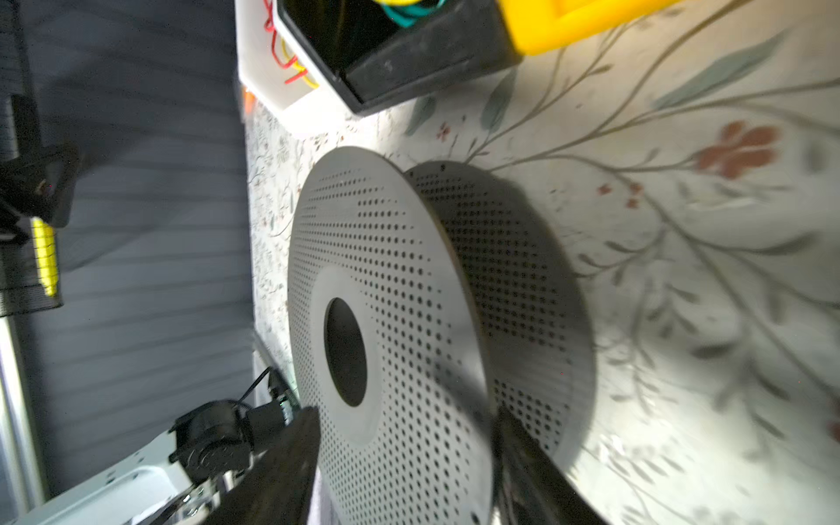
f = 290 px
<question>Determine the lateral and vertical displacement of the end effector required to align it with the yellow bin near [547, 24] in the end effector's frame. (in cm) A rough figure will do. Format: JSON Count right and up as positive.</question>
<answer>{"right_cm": 5, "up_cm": 11}</answer>
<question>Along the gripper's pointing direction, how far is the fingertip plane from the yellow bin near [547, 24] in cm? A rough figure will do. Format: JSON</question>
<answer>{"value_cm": 5}</answer>
